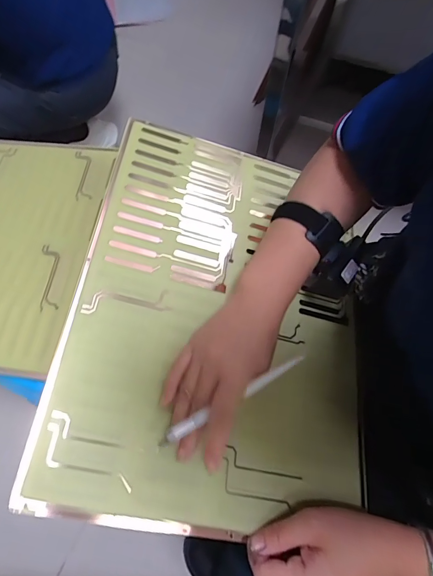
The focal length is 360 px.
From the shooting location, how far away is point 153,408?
0.34 m

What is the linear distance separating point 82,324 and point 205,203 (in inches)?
8.19

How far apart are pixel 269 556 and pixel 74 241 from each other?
15.08 inches

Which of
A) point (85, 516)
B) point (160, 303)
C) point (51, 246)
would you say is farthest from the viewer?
point (51, 246)

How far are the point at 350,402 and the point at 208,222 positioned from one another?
0.26m

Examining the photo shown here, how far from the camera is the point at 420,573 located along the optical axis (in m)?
0.34

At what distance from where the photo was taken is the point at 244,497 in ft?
1.16

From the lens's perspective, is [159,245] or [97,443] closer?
[97,443]

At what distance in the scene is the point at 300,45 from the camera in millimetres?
1441

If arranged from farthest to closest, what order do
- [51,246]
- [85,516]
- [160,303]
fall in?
[51,246] → [160,303] → [85,516]

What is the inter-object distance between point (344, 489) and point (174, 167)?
396 millimetres

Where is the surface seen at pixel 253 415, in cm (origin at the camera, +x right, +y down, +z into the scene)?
(3.5, 12.5, 37.9)

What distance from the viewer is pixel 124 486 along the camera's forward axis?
1.036 ft

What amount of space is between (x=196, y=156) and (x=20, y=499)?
0.40 m

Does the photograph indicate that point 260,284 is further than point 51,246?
No

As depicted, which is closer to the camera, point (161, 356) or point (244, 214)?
point (161, 356)

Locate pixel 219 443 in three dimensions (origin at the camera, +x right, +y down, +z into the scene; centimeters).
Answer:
(0.1, 12.4, 30.7)

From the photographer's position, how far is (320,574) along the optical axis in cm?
31.4

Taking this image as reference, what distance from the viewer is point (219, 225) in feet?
1.44

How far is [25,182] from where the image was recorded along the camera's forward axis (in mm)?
468

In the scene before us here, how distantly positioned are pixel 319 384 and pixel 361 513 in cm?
11.7

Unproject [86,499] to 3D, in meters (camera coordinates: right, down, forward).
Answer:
(-0.109, 0.174, 0.305)

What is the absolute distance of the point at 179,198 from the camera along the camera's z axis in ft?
1.41
